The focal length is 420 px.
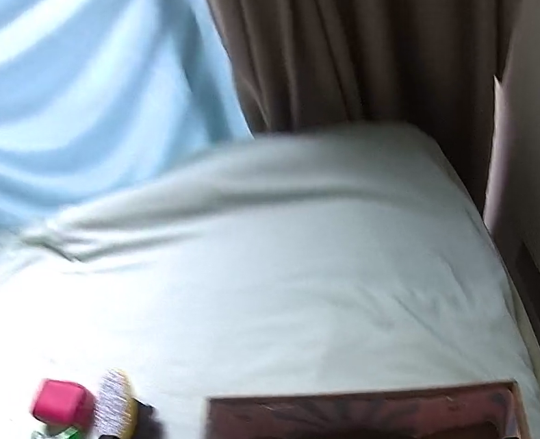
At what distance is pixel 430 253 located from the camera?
0.507 metres

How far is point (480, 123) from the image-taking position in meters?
0.702

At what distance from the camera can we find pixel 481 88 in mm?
656

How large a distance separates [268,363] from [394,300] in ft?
0.537

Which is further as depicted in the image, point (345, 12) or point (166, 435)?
point (345, 12)

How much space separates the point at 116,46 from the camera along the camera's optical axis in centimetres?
82.1

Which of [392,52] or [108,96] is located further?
[108,96]

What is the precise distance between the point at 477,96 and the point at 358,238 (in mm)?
377

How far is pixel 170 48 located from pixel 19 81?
0.374 meters

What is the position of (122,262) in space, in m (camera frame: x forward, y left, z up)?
(0.653, 0.240, -0.061)

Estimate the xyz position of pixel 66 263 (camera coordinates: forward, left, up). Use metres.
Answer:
(0.701, 0.369, -0.062)

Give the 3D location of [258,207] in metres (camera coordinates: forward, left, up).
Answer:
(0.648, 0.018, 0.019)

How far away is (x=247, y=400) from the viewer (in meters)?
0.344

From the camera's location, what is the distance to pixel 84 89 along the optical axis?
87.5 centimetres

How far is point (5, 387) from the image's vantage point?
0.542m

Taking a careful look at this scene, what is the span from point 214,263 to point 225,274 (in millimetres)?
30

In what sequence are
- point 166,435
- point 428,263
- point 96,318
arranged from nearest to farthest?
point 166,435, point 428,263, point 96,318

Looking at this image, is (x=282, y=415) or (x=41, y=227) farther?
(x=41, y=227)

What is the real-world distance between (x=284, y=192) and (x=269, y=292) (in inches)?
7.06

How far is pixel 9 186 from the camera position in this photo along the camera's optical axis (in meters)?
1.011

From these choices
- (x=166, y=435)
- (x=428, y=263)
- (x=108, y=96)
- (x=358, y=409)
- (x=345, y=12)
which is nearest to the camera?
(x=358, y=409)

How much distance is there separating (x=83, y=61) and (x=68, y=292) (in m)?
0.519

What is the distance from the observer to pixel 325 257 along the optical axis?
1.784ft
